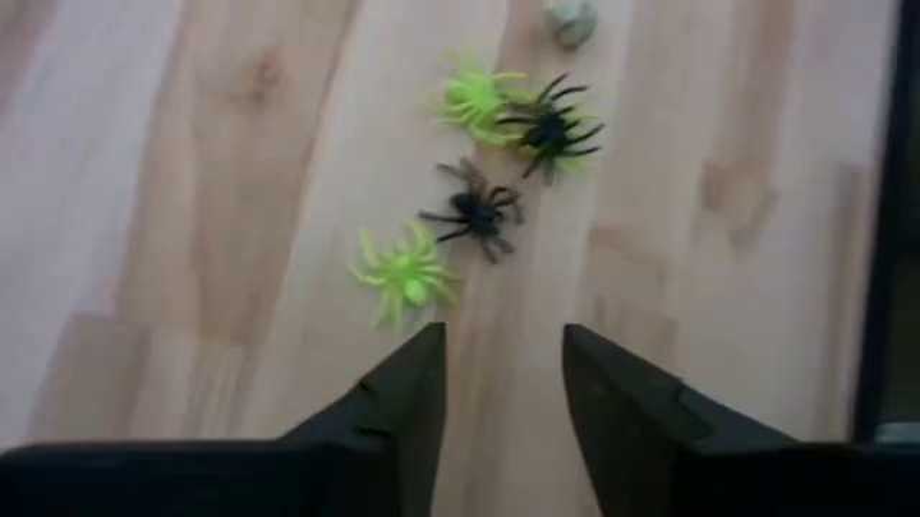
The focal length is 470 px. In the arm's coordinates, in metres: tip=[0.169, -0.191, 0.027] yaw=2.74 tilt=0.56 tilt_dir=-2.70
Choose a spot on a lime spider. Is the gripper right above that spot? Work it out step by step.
Lime spider: pixel (406, 276)
Where the gripper would land: (457, 332)
Error right in the image ≈ -0.016 m
Error up in the image ≈ 0.017 m
Image right, in the arm's axes = (cos(yaw), sin(yaw)) = (cos(2.74), sin(2.74)) = (-0.920, 0.391)
Image up, in the arm's axes = (-sin(yaw), cos(yaw)) = (-0.391, -0.920)
Move = error right × image right + error up × image up = -0.016 × (-0.920, 0.391) + 0.017 × (-0.391, -0.920) = (0.008, -0.022) m
New position = tip + move = (0.169, -0.191) + (0.008, -0.022) = (0.177, -0.213) m
Length of the move = √(0.008² + (-0.022)²) = 0.023 m
Lined up (within 0.02 m)? 0.023 ≥ 0.02, so no
